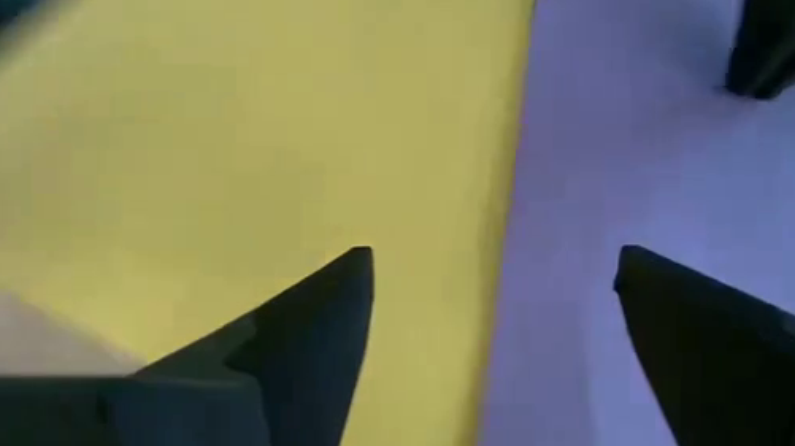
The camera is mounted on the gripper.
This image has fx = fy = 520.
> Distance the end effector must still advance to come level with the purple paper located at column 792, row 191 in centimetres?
7.9 cm.
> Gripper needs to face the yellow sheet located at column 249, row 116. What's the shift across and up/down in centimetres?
Left by 8.2 cm / up by 1.4 cm.
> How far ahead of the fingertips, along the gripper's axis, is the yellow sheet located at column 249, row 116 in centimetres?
8.0 cm.
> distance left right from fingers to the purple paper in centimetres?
Right by 11.4 cm.
